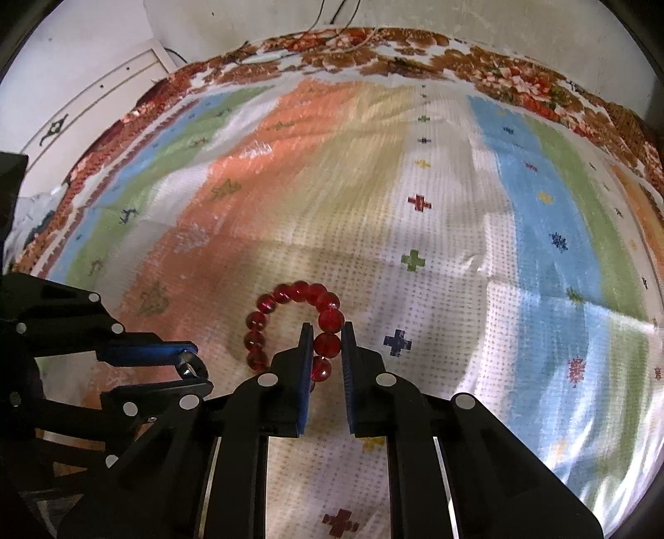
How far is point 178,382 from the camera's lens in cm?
9.8

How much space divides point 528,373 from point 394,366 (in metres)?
0.09

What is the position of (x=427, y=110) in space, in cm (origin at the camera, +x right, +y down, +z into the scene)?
(13.8, -23.1, 29.5)

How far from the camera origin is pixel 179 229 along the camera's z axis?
22.0 centimetres

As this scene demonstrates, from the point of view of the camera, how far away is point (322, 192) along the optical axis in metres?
0.22

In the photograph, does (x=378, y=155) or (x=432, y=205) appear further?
(x=378, y=155)

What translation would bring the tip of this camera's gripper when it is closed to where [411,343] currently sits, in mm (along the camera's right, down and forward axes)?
(46, 5, 10)

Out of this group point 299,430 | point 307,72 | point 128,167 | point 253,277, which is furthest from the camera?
point 307,72

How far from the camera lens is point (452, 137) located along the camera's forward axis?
251mm

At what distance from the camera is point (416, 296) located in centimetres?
15.4

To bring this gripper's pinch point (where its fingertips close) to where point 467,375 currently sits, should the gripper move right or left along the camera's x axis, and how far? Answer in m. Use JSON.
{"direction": "right", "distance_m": 0.077}

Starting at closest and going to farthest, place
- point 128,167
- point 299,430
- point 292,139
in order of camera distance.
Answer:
1. point 299,430
2. point 292,139
3. point 128,167

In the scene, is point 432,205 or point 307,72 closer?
point 432,205

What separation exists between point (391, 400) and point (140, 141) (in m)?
0.67

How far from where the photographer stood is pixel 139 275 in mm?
194

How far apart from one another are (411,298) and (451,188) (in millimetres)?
117

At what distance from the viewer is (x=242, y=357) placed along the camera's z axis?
14.9 centimetres

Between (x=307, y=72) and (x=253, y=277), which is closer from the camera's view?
(x=253, y=277)

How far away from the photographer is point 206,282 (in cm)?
18.3

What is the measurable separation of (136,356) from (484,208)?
26.5cm

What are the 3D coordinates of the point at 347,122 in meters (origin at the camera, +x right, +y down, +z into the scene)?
(0.022, -0.193, 0.290)

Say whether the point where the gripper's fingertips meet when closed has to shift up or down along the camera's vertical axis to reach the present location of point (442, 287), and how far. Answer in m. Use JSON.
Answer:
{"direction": "up", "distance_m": 0.026}

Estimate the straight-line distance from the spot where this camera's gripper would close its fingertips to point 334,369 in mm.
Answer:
22

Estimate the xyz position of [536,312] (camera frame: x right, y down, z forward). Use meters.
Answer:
(0.144, 0.029, 0.134)

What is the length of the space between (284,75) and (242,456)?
0.66m

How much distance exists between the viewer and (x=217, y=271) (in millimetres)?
188

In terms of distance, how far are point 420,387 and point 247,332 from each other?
0.368 ft
